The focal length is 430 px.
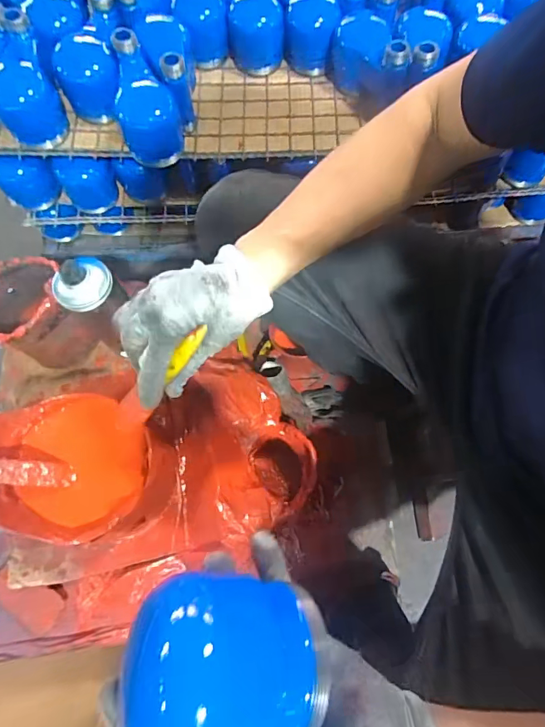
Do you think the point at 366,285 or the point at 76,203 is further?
the point at 76,203

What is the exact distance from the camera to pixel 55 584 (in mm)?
527

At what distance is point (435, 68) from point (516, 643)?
2.266 ft

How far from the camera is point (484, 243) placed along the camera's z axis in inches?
18.70

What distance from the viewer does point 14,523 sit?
47.4 centimetres

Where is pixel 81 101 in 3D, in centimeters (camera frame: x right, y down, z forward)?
(-27.2, -37.7, 66.0)

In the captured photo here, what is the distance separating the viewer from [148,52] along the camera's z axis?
63.5 centimetres

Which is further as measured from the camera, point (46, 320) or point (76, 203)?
point (76, 203)

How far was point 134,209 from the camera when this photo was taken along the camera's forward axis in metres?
0.80

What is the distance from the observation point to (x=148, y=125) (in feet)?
1.96

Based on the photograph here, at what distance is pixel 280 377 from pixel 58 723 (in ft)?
1.87

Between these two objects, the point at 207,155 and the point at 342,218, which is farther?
the point at 207,155

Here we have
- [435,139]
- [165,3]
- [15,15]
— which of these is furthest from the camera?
[165,3]

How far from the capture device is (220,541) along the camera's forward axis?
0.61 meters

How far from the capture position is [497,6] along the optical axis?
636 mm

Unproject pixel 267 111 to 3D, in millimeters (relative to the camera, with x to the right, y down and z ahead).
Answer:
(-5, -398, 701)

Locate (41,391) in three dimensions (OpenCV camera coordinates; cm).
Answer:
(-30.9, 4.0, 60.8)

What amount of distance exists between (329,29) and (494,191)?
1.208 ft

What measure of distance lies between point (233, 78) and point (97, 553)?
734 millimetres

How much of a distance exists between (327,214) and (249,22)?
0.48 metres

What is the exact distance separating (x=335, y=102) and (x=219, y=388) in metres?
0.49

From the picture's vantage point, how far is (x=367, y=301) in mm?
475

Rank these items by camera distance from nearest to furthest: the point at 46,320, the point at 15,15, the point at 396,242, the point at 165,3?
the point at 396,242 → the point at 46,320 → the point at 15,15 → the point at 165,3
